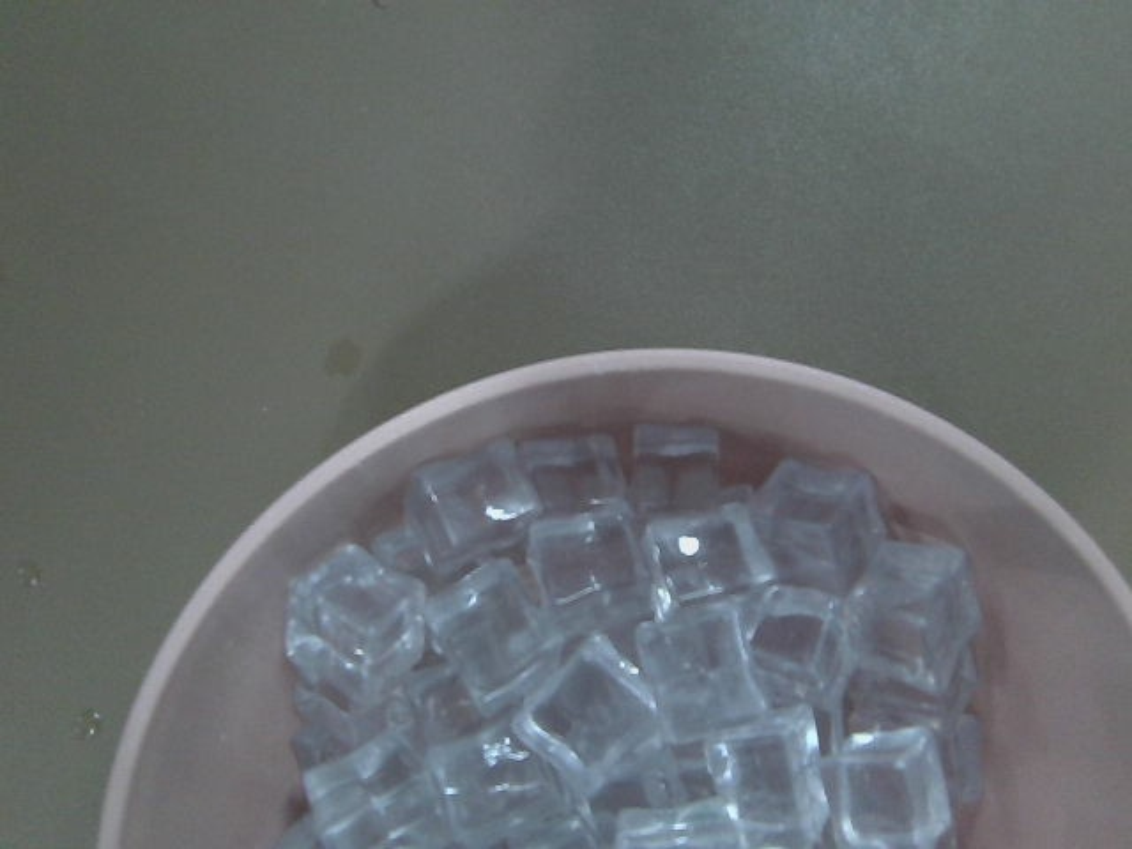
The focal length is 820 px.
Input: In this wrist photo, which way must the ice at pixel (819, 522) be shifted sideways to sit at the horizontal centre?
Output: left
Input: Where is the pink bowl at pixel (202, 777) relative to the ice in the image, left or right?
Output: left
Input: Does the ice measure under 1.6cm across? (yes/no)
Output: no
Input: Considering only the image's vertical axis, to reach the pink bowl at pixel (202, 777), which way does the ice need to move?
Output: down
